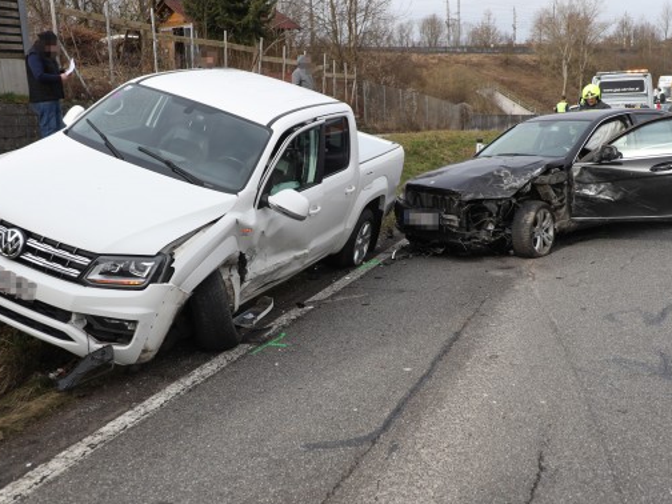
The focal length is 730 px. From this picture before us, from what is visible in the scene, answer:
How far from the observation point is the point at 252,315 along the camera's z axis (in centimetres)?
554

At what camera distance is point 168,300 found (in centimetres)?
441

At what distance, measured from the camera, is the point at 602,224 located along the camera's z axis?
9046mm

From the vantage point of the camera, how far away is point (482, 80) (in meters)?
63.1

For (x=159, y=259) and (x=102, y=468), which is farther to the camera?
(x=159, y=259)

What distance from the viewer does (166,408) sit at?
13.9 feet

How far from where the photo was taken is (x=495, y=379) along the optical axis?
4718mm

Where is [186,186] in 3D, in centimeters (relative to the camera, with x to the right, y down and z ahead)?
(-104, -46, 510)

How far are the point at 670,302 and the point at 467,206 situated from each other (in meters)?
2.34

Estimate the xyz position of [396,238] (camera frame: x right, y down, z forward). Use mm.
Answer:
(801, -185, 9700)

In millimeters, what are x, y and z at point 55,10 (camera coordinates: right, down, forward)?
(-5210, -4491, 13581)

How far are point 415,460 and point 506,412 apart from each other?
818mm

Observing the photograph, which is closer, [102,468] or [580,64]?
[102,468]

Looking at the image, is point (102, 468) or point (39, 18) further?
point (39, 18)

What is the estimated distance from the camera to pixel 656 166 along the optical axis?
9.16 meters

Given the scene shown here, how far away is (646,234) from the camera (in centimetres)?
952

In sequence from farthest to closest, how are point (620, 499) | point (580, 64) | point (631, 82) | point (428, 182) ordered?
point (580, 64) → point (631, 82) → point (428, 182) → point (620, 499)

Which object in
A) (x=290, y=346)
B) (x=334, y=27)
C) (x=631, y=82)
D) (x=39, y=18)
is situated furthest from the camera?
(x=334, y=27)

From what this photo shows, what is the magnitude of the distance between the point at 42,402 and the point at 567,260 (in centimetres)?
586

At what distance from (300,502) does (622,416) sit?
6.48 ft

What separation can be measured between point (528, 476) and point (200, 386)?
2102mm

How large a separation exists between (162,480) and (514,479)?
1.66 meters

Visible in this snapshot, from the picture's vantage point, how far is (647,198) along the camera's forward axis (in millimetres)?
9079
